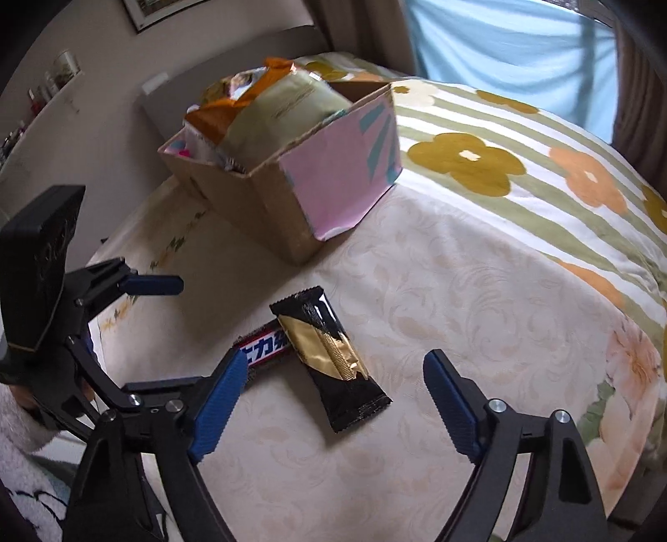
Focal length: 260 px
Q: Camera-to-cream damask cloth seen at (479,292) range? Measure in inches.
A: 6.8
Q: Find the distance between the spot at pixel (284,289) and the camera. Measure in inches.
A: 8.6
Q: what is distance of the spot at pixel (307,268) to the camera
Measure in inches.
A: 8.8
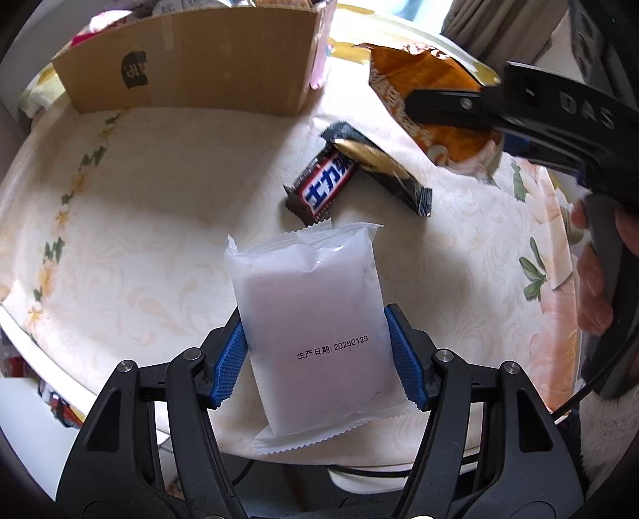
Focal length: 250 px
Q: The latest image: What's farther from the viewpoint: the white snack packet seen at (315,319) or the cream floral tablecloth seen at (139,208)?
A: cream floral tablecloth
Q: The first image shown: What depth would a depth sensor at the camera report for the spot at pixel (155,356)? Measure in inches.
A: 8.6
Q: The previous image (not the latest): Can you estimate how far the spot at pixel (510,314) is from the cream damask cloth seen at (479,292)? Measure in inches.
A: 1.2
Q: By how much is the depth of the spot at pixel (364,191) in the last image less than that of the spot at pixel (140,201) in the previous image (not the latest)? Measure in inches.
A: 31.3
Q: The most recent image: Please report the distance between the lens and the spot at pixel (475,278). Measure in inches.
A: 7.0
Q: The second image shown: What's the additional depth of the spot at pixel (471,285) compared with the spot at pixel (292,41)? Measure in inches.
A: 2.0
